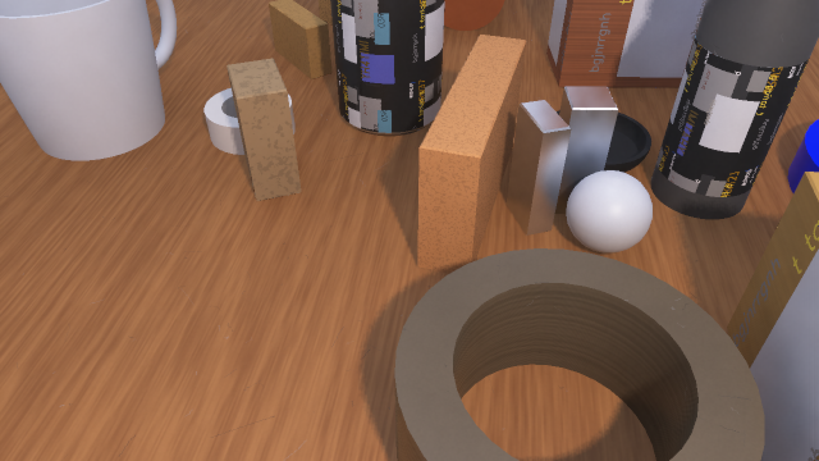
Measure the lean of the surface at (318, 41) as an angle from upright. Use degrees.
0°.
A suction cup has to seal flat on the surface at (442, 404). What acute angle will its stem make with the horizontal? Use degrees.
90°.
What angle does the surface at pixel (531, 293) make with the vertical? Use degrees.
0°.
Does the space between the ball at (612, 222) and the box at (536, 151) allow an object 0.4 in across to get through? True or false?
False.
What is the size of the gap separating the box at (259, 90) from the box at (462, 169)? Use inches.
3.1 in.
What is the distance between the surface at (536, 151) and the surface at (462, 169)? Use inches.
2.0 in.
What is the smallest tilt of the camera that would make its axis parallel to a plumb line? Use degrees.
49°.
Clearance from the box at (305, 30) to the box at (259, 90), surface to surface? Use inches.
3.8 in.
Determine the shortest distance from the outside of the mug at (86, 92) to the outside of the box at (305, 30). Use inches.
2.7 in.
